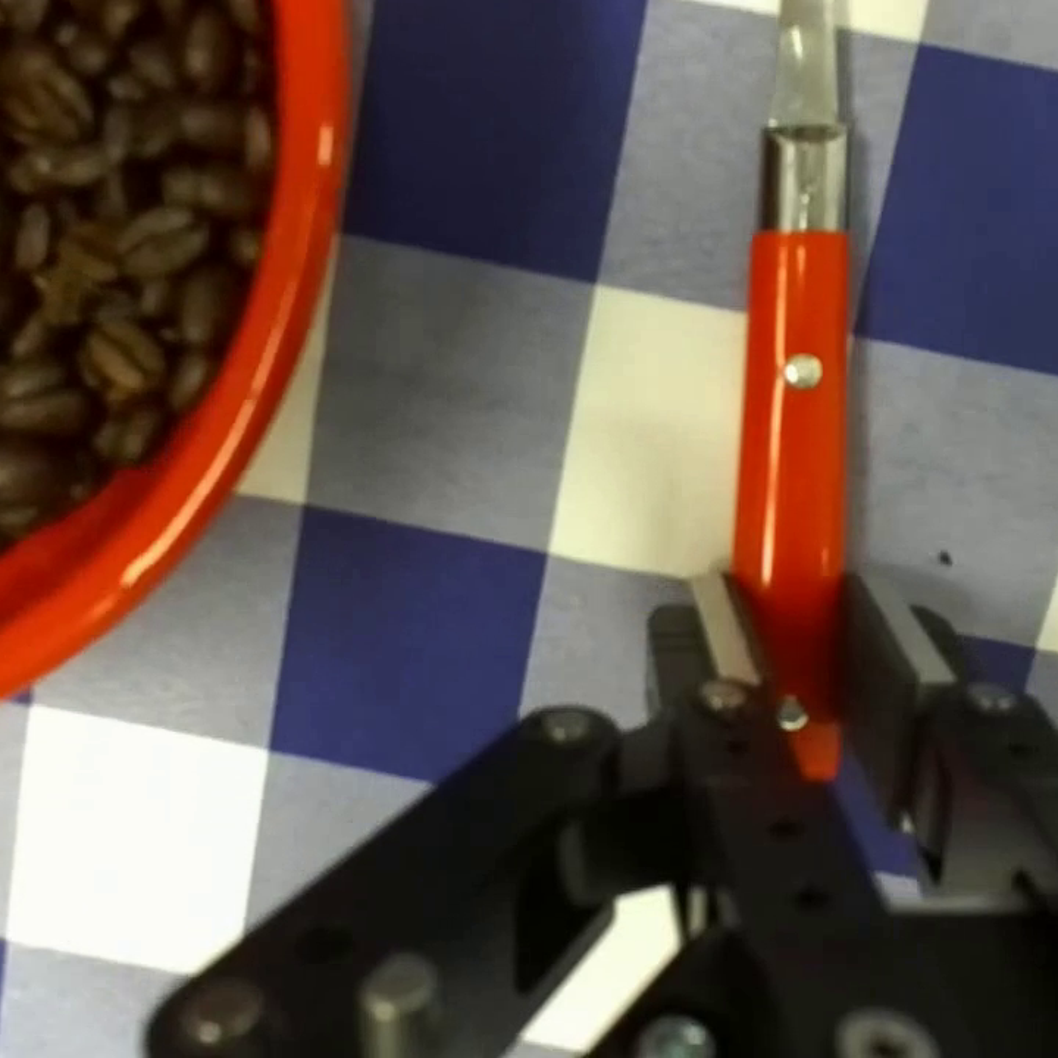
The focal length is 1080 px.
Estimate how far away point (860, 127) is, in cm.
16.1
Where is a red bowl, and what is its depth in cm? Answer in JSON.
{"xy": [307, 221], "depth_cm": 11.5}
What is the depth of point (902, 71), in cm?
15.9
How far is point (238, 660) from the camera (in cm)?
18.0
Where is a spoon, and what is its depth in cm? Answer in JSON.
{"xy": [794, 443], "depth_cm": 15.8}
